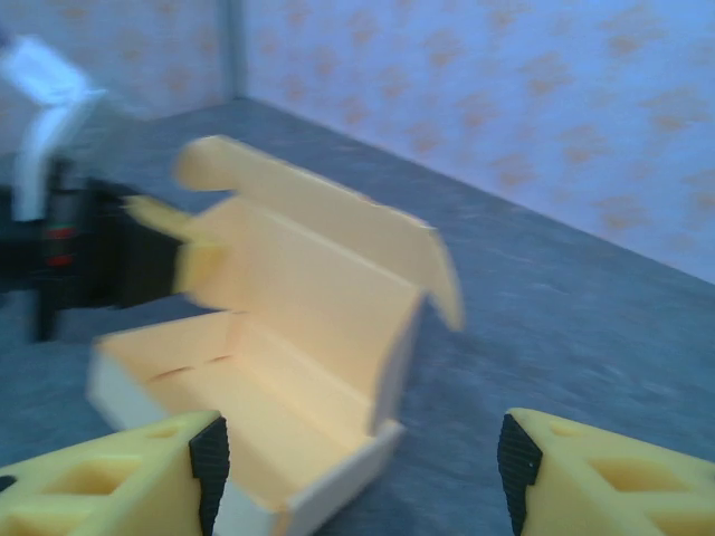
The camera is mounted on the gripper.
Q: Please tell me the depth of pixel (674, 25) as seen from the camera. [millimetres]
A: It's roughly 424 millimetres from the lens.
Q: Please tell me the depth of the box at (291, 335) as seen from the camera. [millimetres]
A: It's roughly 297 millimetres from the lens.
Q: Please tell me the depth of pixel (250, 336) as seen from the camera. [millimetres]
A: It's roughly 319 millimetres from the lens.
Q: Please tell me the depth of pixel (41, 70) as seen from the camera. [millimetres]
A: It's roughly 201 millimetres from the lens.
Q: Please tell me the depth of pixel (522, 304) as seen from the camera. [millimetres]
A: It's roughly 427 millimetres from the lens.
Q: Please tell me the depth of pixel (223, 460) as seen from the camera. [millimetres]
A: It's roughly 91 millimetres from the lens.
